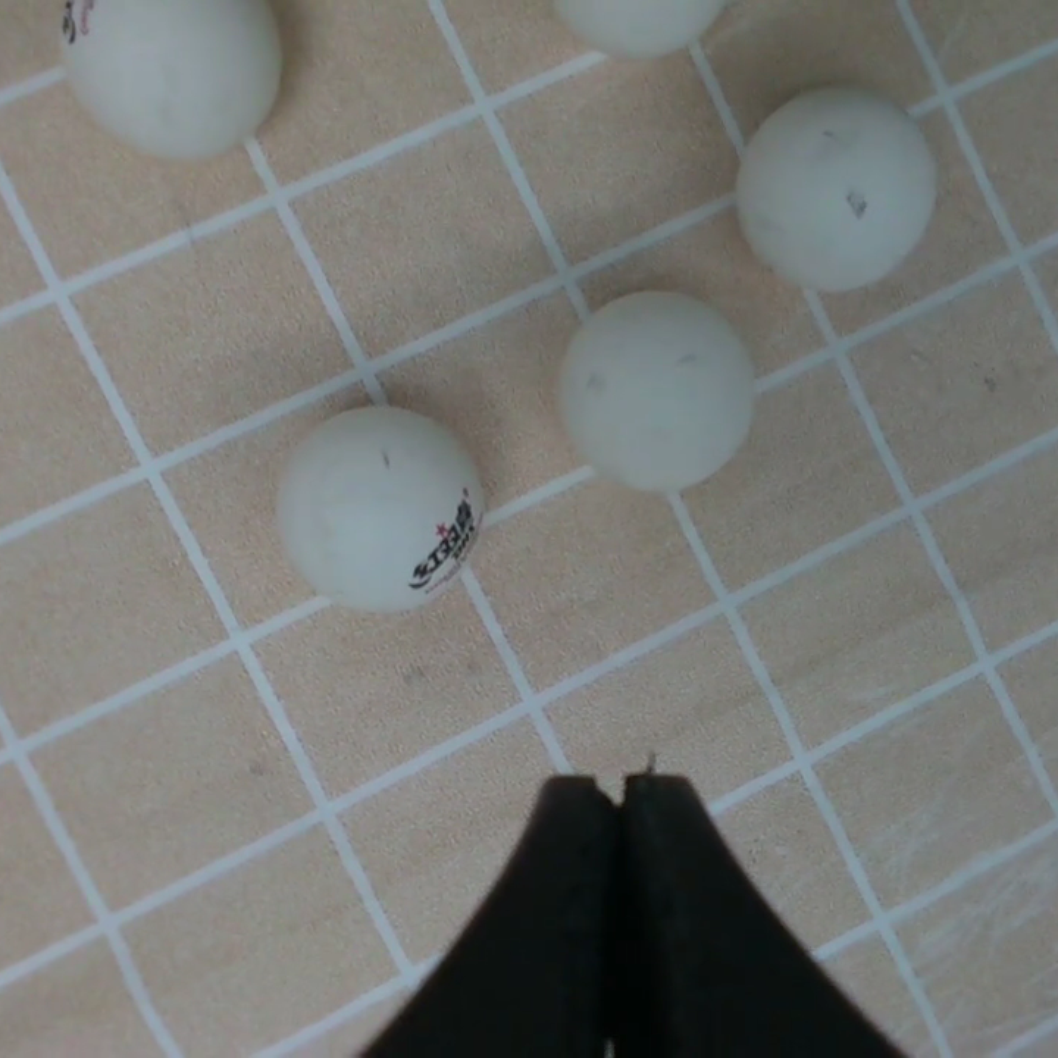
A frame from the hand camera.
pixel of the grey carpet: Not visible.
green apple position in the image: Not visible.
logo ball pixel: (x=378, y=506)
